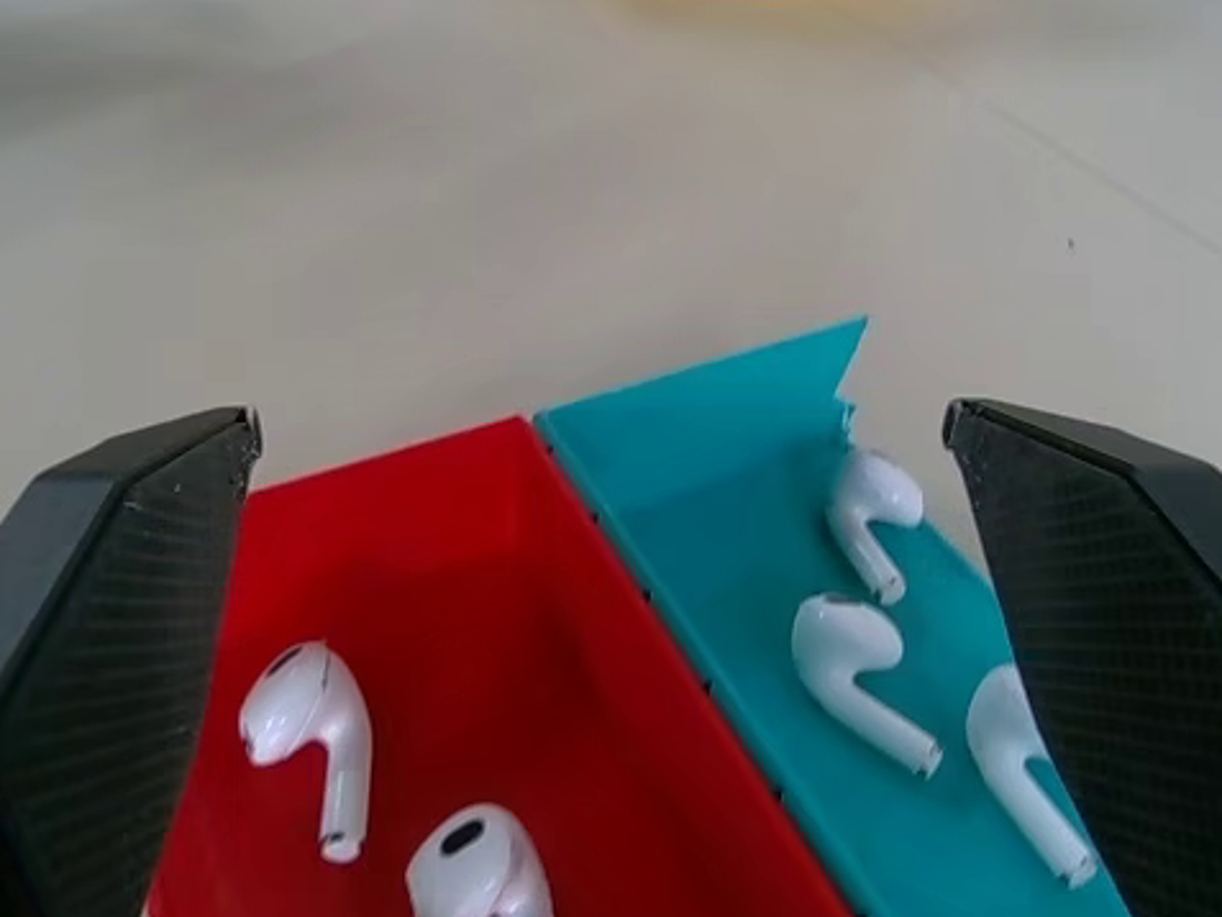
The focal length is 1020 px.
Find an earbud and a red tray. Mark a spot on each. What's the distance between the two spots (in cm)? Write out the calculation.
Earbud: at (303, 703), depth ~ 16.8 cm
Red tray: at (526, 682), depth ~ 19.1 cm
Difference in the image plane ~ 3.6 cm
Depth difference = 19.1 - 16.8 = 2.3 cm
Total distance = sqrt(difference in the image plane**2 + depth difference**2) = sqrt(3.6**2 + 2.3**2) = 4.3 cm
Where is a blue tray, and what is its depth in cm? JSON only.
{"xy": [708, 464], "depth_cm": 22.5}
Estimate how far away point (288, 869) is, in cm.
16.4
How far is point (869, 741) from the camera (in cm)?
18.4
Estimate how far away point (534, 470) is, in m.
0.186
